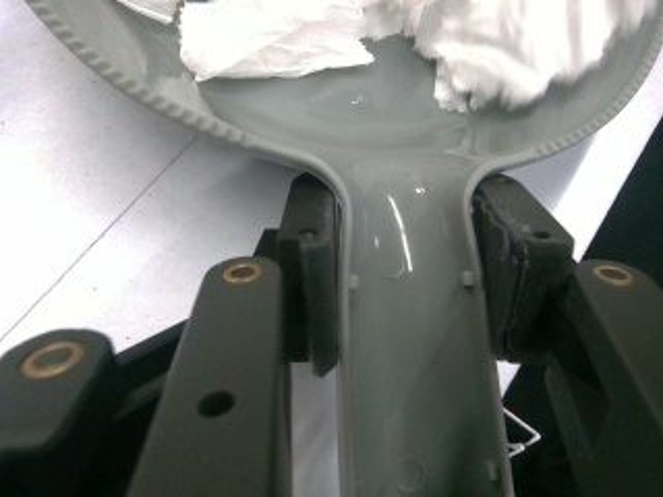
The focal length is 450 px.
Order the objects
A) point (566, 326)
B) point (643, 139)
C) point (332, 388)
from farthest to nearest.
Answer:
point (643, 139)
point (332, 388)
point (566, 326)

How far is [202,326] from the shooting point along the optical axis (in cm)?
6.3

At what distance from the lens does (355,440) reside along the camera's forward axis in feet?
0.242

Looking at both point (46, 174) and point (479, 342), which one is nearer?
point (479, 342)

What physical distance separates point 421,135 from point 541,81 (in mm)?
31

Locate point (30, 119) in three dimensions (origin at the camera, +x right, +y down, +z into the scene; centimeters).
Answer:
(-7.1, -3.1, 11.2)

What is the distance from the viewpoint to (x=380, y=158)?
3.94 inches

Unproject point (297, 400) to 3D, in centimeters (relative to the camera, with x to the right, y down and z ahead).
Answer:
(-0.7, 3.5, 10.3)

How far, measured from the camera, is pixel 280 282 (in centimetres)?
7.2

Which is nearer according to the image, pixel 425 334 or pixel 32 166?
pixel 425 334

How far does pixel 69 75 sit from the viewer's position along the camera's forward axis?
0.379ft

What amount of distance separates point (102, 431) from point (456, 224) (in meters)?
0.066

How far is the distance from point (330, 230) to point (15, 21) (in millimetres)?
99

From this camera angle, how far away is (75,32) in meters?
0.087

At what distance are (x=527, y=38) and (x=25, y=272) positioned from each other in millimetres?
128

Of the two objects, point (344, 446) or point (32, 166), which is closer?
point (344, 446)

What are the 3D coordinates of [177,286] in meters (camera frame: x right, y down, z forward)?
(-0.036, 0.009, 0.110)

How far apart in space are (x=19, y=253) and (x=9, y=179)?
0.018m

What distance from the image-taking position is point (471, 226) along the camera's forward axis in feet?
0.285

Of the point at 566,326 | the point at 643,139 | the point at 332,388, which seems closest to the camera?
the point at 566,326

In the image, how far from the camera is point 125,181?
0.370 ft

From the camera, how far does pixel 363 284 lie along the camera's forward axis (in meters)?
0.084

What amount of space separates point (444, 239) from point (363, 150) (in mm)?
32
